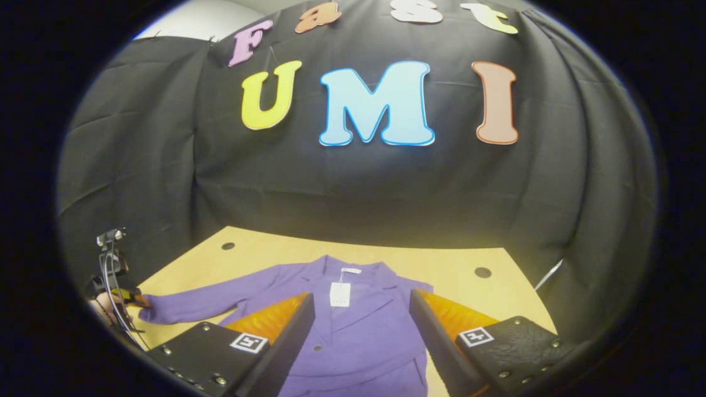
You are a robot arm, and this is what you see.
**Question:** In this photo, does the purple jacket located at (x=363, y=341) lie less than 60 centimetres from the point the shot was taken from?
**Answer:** Yes

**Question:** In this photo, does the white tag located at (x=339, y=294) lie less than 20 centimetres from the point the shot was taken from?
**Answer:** No

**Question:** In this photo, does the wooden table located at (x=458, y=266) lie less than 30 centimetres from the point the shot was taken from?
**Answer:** No

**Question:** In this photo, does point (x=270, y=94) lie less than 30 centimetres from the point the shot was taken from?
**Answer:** No

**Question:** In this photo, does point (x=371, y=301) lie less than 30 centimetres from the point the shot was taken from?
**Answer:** No

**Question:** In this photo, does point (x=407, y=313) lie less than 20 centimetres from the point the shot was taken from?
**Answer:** No

